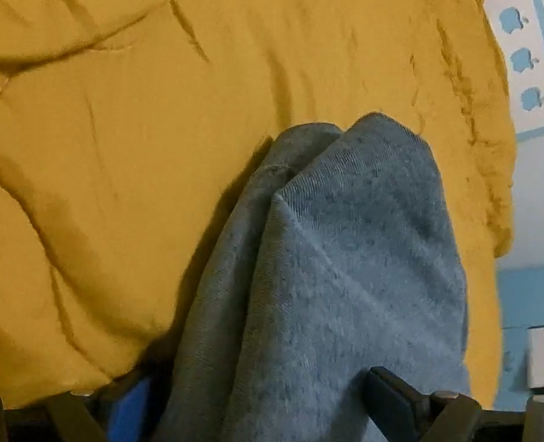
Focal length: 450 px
Question: Report the depth value at the yellow quilt near (22, 135). (Unit: centimetres)
Answer: 10.2 centimeters

Question: Estimate how far from the lens the spot at pixel (443, 131) is. (Unit: centimetres)
Answer: 73.0 centimeters

Question: depth check: the spot at pixel (526, 243) beyond the spot at pixel (106, 348)?
Answer: yes

Question: distance from camera to the spot at pixel (517, 355) in centimetres?
Answer: 172.9 centimeters

Question: Tell me if the spot at pixel (81, 164) is nearer to the camera than 8 centimeters.
Answer: no

Question: Quick one: depth of the spot at pixel (473, 157) in centimetres?
Answer: 110.2 centimeters

Question: How far is the yellow quilt near (22, 135) to the spot at pixel (473, 157) in centimetres?
Answer: 117.4 centimeters

